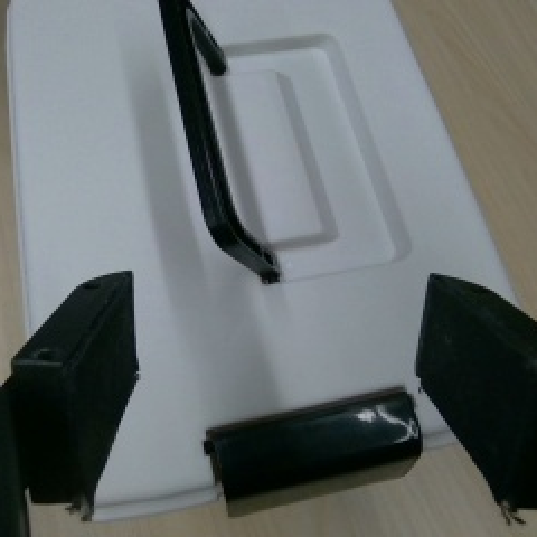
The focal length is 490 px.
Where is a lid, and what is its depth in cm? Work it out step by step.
Pixel: (95, 168)
Edge pixels: (22, 272), (459, 163)
Apparent size = sqrt((459 - 22)**2 + (272 - 163)**2) = 450 px
Physical size ~ 17.5 cm
Distance = focal length * physical size / apparent size = 490 * 17.5 / 450 = 19.1 cm
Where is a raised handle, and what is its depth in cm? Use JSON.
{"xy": [211, 146], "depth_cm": 14.8}
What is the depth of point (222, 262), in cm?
17.8
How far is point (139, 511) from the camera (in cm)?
15.3
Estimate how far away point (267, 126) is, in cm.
20.2
